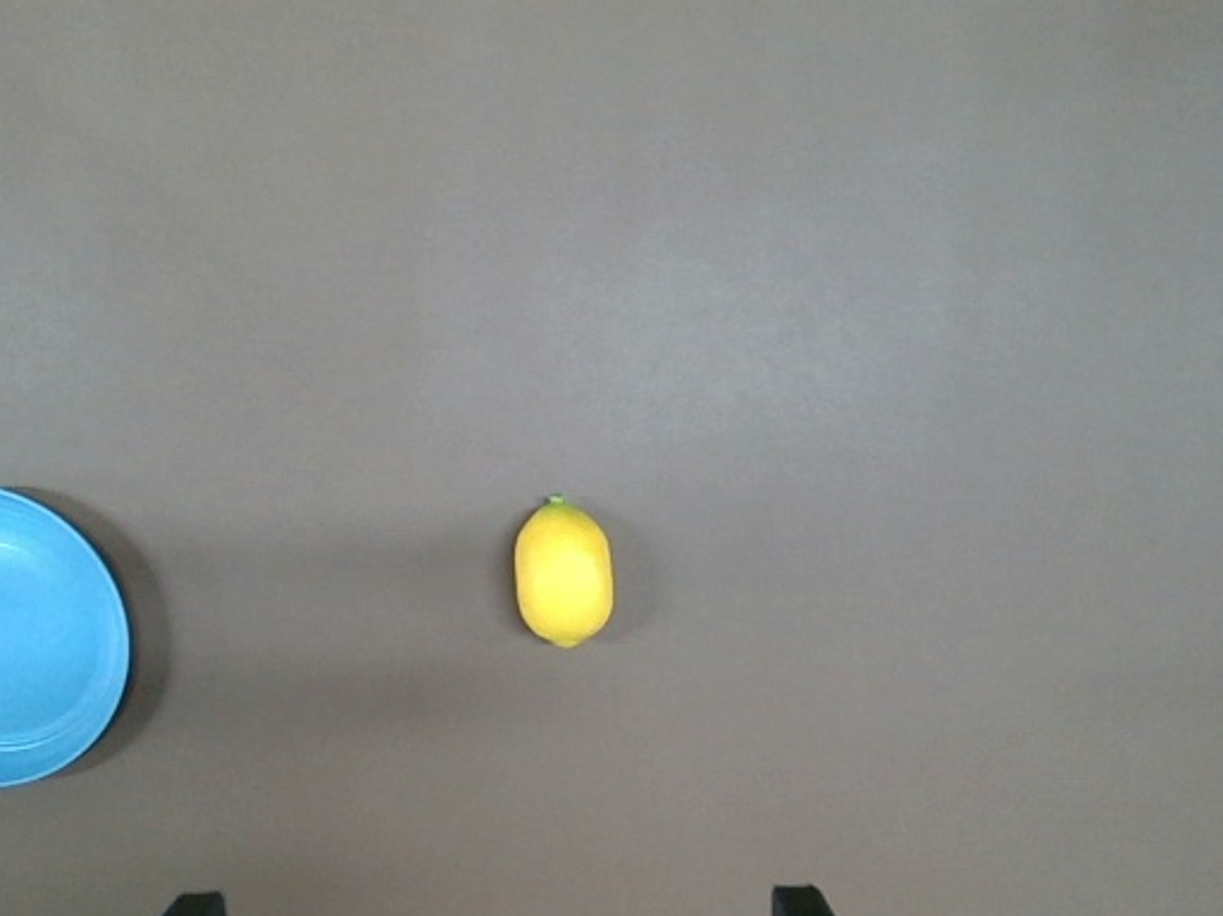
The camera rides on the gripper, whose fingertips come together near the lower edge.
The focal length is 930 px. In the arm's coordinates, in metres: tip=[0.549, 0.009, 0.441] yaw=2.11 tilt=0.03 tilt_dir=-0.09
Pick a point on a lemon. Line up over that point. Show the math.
Lemon: pixel (566, 590)
Going straight down, the gripper lands at: (549, 576)
Error right in the image ≈ 0.010 m
Error up in the image ≈ -0.009 m
Image right, in the arm's axes = (cos(yaw), sin(yaw)) = (cos(2.11), sin(2.11)) = (-0.513, 0.858)
Image up, in the arm's axes = (-sin(yaw), cos(yaw)) = (-0.858, -0.513)
Move = error right · image right + error up · image up = 0.010 · (-0.513, 0.858) + (-0.009) · (-0.858, -0.513) = (0.003, 0.013) m
Goal = tip + move = (0.549, 0.009) + (0.003, 0.013) = (0.552, 0.022) m
Length of the move = √(0.003² + 0.013²) = 0.013 m
Lined up already (within 0.02 m)? 0.013 < 0.02, so yes
